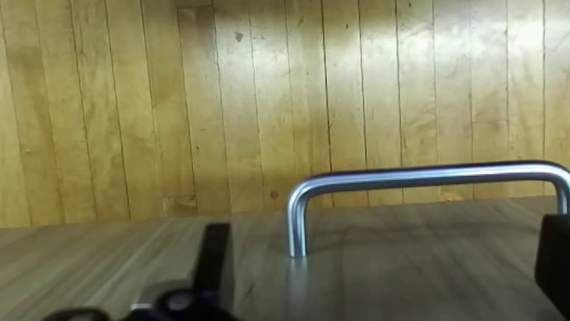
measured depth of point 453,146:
37.2 inches
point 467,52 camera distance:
36.5 inches
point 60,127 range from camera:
37.1 inches
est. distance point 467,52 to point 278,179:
14.4 inches
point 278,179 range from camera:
37.6 inches
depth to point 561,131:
37.0 inches
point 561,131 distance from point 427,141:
8.5 inches
